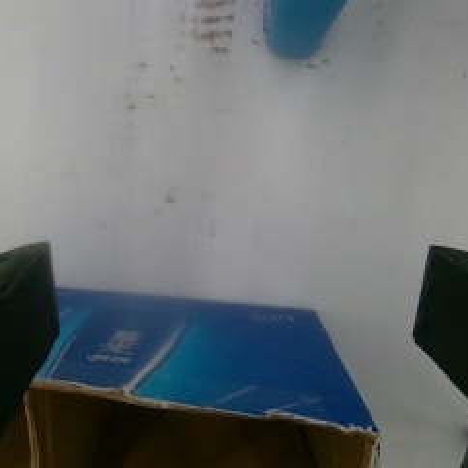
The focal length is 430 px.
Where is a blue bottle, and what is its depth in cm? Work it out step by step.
Location: (297, 43)
Endpoints: (266, 29), (328, 29)
Apparent size = 328 - 266 = 62 px
Real size ~ 4.1 cm
Distance = focal length * real size / apparent size = 430 * 4.1 / 62 = 28.4 cm
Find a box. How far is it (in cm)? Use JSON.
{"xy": [182, 383], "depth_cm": 19.4}
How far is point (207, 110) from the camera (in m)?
0.319
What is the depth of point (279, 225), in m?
0.323
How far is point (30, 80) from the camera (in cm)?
33.0
